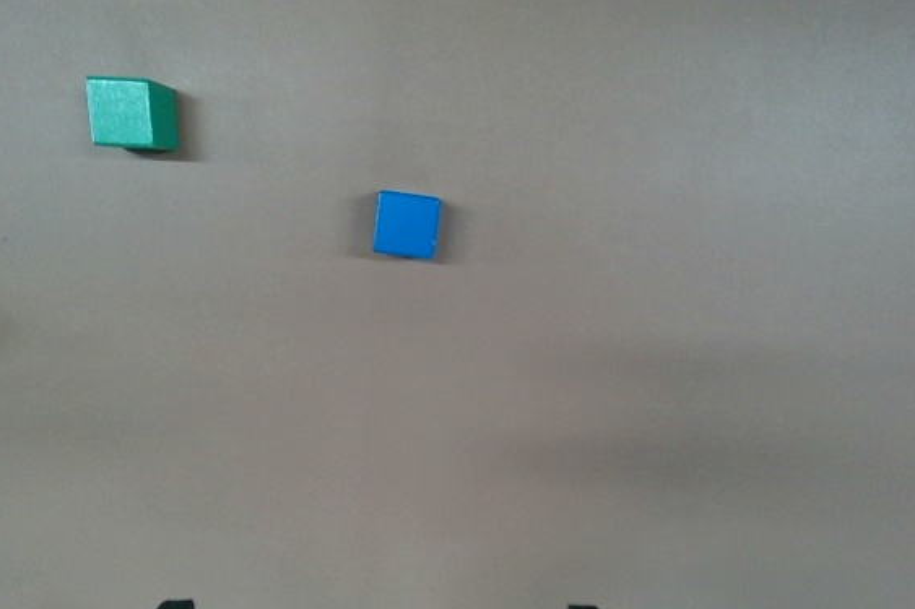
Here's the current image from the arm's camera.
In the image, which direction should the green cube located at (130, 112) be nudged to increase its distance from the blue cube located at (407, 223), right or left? Left.
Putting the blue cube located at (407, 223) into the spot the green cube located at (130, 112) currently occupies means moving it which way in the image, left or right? Left.
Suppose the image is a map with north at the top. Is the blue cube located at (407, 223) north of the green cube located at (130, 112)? No.
